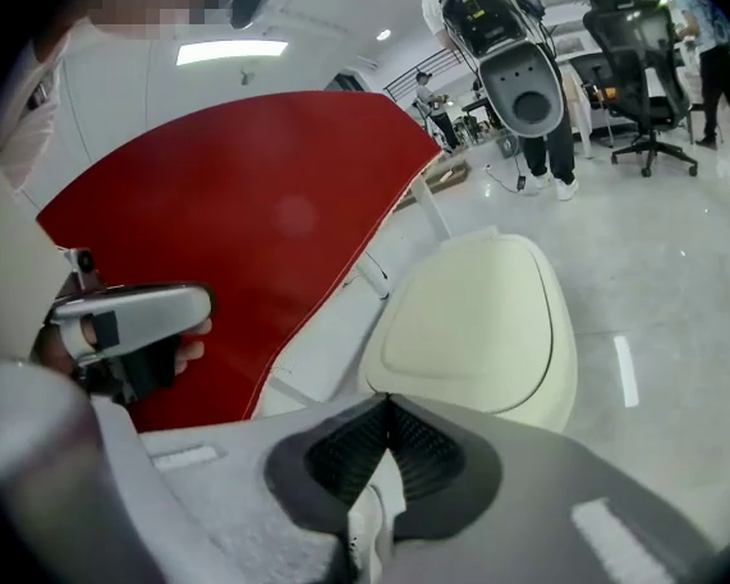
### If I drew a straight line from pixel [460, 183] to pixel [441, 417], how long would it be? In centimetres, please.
284.6 centimetres.

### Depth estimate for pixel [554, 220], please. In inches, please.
28.0 inches.

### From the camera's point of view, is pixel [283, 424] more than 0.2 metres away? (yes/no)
No.

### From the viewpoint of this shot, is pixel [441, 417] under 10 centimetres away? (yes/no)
Yes.

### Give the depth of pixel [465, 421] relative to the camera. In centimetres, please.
6.1 centimetres.

